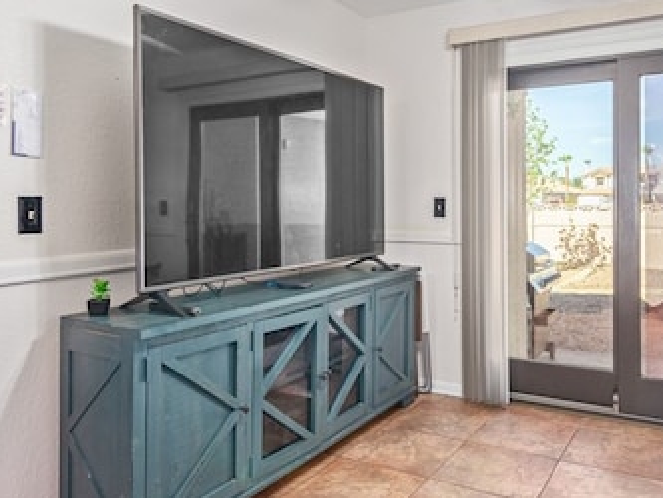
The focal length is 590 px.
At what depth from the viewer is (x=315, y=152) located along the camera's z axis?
2.97 meters

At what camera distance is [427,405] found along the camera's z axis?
3634mm

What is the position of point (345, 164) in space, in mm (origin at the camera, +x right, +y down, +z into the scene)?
(85, -475, 3235)

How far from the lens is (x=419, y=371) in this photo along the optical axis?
385 centimetres

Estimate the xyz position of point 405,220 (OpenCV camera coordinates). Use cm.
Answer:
(50, -20, 388)

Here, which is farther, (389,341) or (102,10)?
(389,341)

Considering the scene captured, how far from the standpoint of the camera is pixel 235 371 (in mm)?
2314

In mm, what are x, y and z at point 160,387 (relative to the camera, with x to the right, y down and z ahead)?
(-548, 442, 2011)

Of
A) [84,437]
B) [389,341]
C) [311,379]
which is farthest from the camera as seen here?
[389,341]

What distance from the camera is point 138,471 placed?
1.97 meters

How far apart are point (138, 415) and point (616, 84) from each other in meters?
2.90

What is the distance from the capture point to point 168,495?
209 centimetres

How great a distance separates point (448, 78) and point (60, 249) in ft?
8.14

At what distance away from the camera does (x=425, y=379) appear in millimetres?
3860

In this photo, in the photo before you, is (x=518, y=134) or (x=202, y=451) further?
(x=518, y=134)

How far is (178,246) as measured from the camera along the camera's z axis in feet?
7.32

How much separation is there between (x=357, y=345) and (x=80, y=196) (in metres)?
1.50

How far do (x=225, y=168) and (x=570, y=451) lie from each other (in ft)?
7.01

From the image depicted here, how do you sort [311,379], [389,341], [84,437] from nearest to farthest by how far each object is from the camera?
[84,437] < [311,379] < [389,341]

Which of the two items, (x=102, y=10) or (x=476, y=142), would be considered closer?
(x=102, y=10)

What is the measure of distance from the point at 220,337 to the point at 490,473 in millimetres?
1410

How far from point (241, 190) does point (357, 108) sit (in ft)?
3.67

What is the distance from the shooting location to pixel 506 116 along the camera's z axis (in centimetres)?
347
